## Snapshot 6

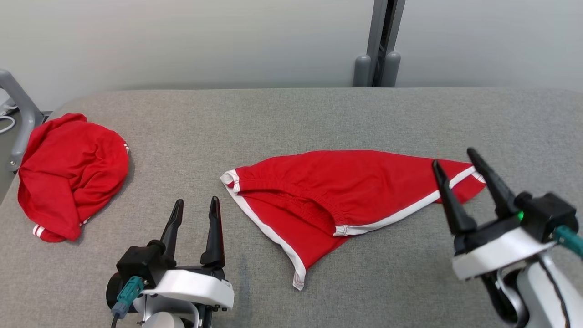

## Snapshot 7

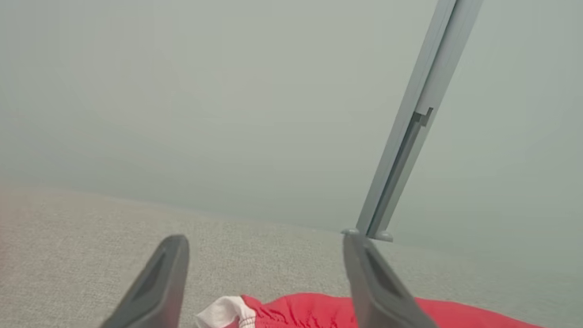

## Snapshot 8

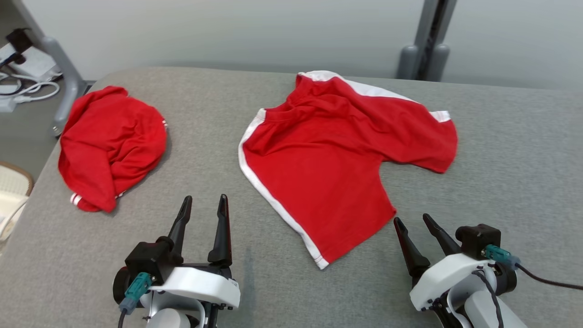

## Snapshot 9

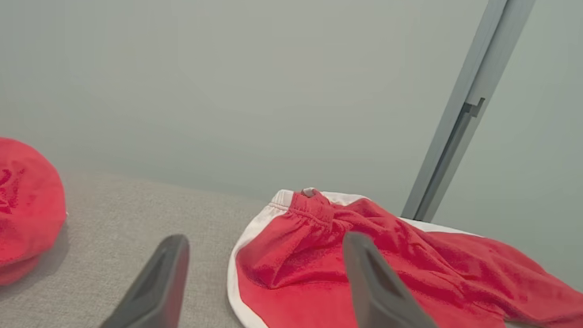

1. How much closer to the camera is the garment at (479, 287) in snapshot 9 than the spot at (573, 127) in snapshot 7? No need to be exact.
44 centimetres
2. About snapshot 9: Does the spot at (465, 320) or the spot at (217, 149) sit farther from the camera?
the spot at (217, 149)
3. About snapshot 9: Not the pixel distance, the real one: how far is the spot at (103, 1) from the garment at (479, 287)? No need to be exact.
64 centimetres
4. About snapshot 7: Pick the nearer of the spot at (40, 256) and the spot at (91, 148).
the spot at (40, 256)
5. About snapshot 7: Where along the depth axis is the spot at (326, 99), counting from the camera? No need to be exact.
69 centimetres
